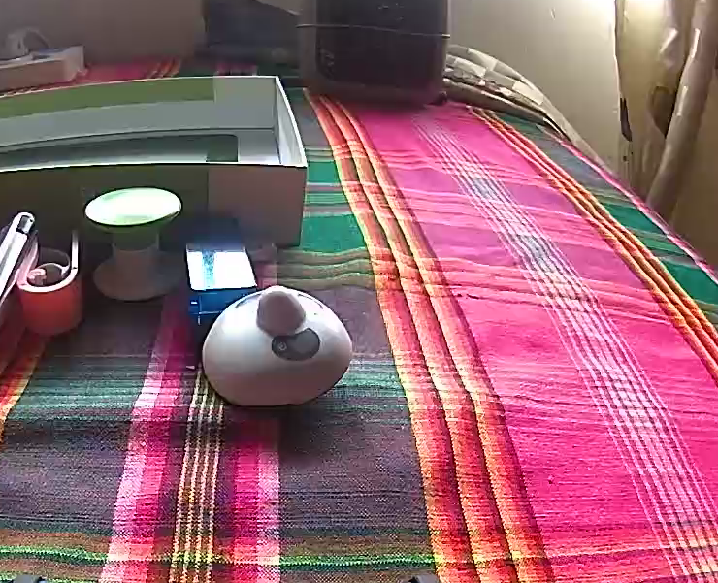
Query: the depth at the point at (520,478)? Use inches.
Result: It's 6 inches away.
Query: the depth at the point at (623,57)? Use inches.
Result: It's 21 inches away.
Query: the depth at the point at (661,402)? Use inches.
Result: It's 8 inches away.
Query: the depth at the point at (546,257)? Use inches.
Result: It's 11 inches away.
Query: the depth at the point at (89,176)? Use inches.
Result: It's 8 inches away.
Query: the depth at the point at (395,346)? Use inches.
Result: It's 8 inches away.
